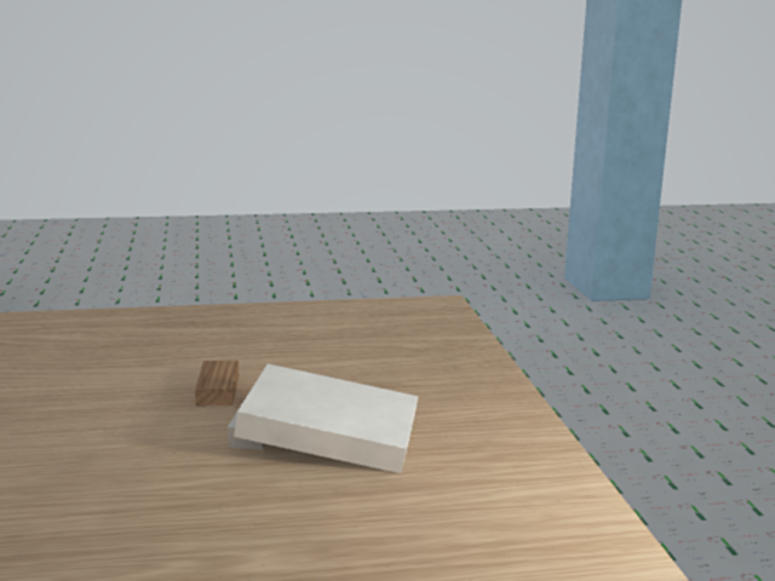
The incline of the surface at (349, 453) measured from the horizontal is 90 deg.
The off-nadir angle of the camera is 72 deg.
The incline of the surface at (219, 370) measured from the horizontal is 0 deg.
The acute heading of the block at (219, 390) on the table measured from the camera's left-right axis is 86 deg.
